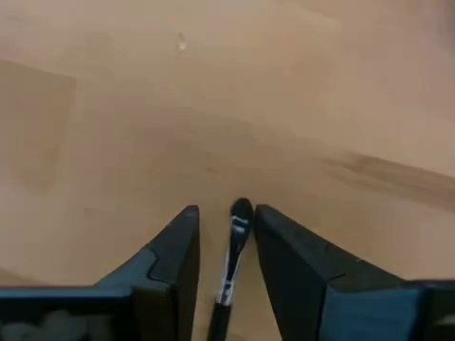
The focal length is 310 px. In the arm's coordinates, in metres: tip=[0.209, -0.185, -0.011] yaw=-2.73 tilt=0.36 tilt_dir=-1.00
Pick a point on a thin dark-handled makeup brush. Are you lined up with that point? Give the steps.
Thin dark-handled makeup brush: pixel (242, 212)
Spot straight below the gripper: (233, 218)
Error right in the image ~ 0.003 m
Error up in the image ~ 0.002 m
Image right, in the arm's axes = (cos(yaw), sin(yaw)) = (cos(-2.73), sin(-2.73)) = (-0.916, -0.400)
Image up, in the arm's axes = (-sin(yaw), cos(yaw)) = (0.400, -0.916)
Move = error right * image right + error up * image up = 0.003 * (-0.916, -0.400) + 0.002 * (0.400, -0.916) = (-0.002, -0.003) m
Target = tip + move = (0.209, -0.185) + (-0.002, -0.003) = (0.207, -0.188) m
Distance to move = sqrt((-0.002)**2 + (-0.003)**2) = 0.004 m
Lined up (within 0.02 m)? 0.004 < 0.02, so yes
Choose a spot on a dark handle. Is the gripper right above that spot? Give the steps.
Dark handle: pixel (219, 322)
Spot straight below the gripper: (233, 218)
Error right in the image ~ -0.004 m
Error up in the image ~ -0.040 m
Image right, in the arm's axes = (cos(yaw), sin(yaw)) = (cos(-2.73), sin(-2.73)) = (-0.916, -0.400)
Image up, in the arm's axes = (-sin(yaw), cos(yaw)) = (0.400, -0.916)
Move = error right * image right + error up * image up = -0.004 * (-0.916, -0.400) + (-0.040) * (0.400, -0.916) = (-0.012, 0.038) m
Target = tip + move = (0.209, -0.185) + (-0.012, 0.038) = (0.197, -0.147) m
Distance to move = sqrt((-0.012)**2 + 0.038**2) = 0.040 m
Lined up (within 0.02 m)? 0.040 >= 0.02, so no
